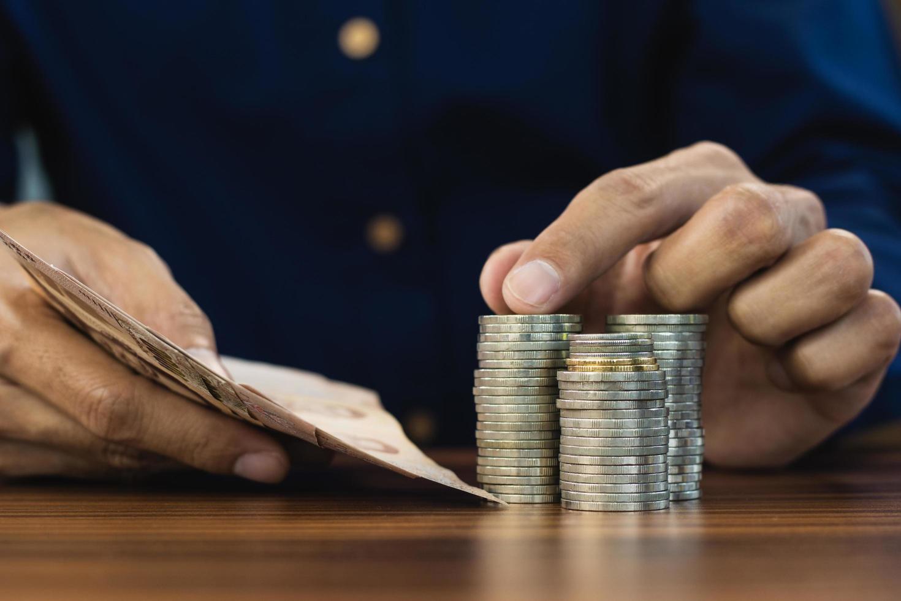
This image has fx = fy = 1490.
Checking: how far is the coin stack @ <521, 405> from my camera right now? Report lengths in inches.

It's 14.9 in away.

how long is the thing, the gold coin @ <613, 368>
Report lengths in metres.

Looks like 0.023 m.

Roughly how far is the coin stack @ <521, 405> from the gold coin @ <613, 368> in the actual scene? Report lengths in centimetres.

Estimated: 2.8 cm.

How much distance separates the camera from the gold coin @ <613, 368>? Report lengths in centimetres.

36.4 cm from the camera.

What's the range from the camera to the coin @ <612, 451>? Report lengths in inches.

Close to 14.2 in.

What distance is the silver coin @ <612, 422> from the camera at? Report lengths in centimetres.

The depth is 36.2 cm.

